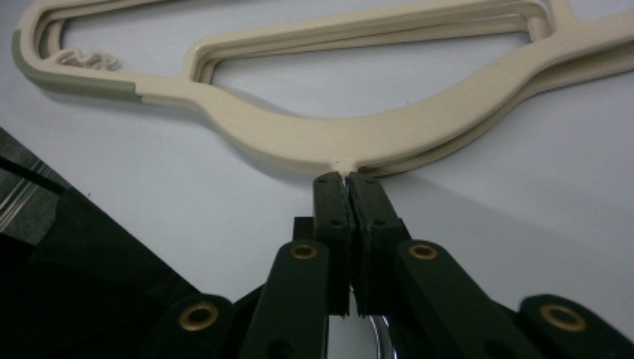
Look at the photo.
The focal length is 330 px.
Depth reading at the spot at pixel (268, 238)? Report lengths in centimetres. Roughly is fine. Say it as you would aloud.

Twelve centimetres

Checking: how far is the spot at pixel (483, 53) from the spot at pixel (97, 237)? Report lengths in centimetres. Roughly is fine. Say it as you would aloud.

Twenty-five centimetres

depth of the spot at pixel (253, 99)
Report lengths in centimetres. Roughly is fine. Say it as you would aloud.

Fifteen centimetres

